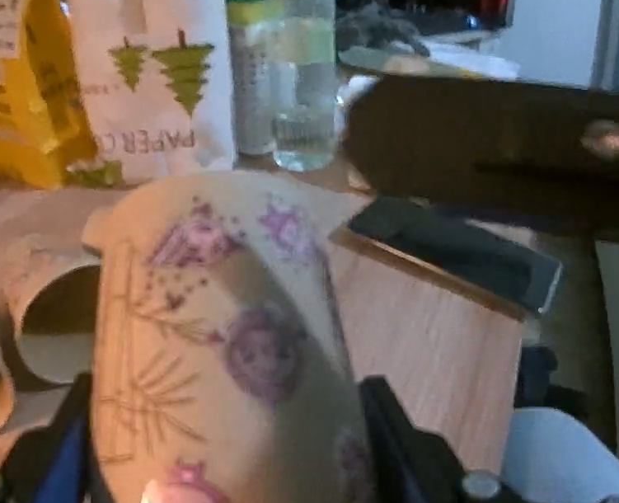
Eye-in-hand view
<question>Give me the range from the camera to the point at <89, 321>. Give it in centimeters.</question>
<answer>The point at <89, 321> sits about 29.4 centimeters away.</answer>
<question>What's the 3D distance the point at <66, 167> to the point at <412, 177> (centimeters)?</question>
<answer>Roughly 46.5 centimeters.</answer>
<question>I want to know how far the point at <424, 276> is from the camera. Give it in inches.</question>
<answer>Around 14.2 inches.</answer>
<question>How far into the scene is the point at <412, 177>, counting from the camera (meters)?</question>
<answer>Looks like 0.075 meters.</answer>
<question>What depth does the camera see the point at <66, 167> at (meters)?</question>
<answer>0.457 meters, roughly.</answer>
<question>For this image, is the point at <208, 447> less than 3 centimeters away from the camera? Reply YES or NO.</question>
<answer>NO.</answer>
